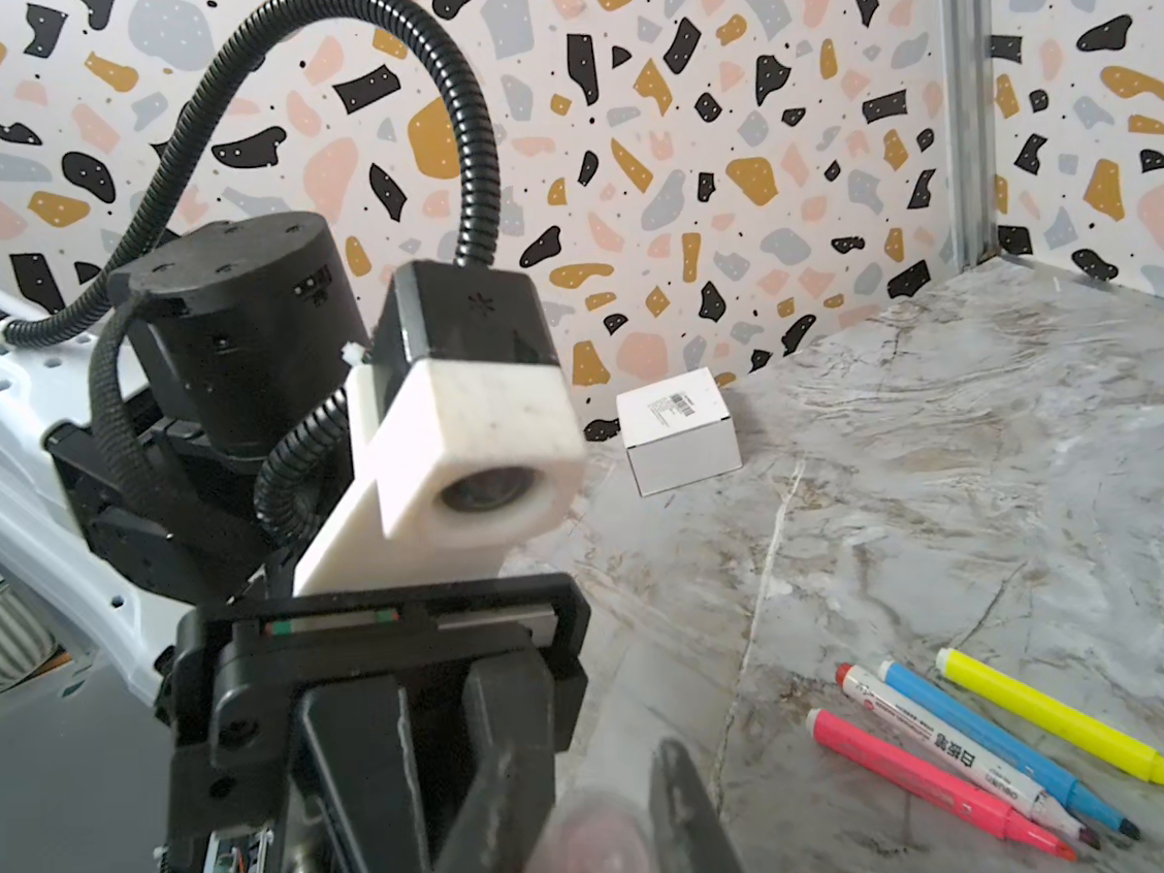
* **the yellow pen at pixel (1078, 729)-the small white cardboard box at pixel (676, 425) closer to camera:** The yellow pen.
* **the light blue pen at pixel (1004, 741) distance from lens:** 34.0 cm.
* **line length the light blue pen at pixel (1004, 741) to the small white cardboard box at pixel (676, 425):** 30.7 cm.
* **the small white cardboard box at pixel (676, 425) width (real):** 9.1 cm.
